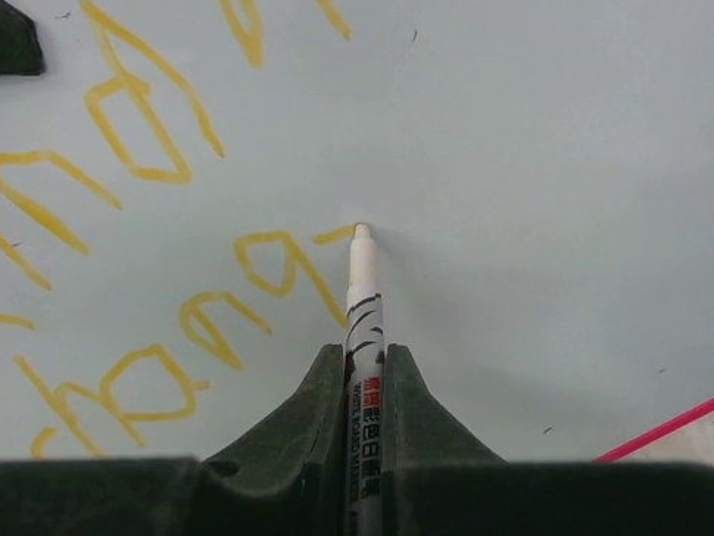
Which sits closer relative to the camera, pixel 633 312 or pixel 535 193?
pixel 535 193

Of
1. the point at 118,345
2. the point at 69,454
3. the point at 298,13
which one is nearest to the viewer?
the point at 298,13

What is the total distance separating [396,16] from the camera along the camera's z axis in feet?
0.509

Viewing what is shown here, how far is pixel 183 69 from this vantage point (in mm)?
160

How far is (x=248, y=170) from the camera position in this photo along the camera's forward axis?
17.3 centimetres

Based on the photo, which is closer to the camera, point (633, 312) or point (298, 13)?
point (298, 13)

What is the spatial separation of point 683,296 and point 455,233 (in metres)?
0.091

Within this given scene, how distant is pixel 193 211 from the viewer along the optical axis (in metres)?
0.178

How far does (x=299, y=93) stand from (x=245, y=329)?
0.081 m

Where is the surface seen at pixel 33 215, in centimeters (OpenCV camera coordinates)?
(-9.6, -1.5, 17.7)

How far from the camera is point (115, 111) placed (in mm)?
164

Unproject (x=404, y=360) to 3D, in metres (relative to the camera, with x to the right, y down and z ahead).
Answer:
(0.011, 0.021, 0.134)

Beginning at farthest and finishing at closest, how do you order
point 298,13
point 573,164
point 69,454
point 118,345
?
point 69,454 > point 118,345 > point 573,164 > point 298,13

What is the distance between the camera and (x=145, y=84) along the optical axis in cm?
16.1

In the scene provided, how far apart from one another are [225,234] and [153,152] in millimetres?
31

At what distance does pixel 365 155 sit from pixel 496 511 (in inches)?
5.80

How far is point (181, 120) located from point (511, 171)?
98 millimetres

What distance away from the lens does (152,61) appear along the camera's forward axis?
15.8 cm

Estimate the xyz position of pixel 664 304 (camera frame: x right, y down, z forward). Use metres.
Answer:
(0.112, 0.013, 0.202)

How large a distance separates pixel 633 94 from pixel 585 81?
1.6 cm

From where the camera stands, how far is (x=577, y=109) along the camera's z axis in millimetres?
168

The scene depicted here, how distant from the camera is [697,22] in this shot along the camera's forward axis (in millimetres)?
158

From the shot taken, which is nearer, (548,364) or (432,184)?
(432,184)
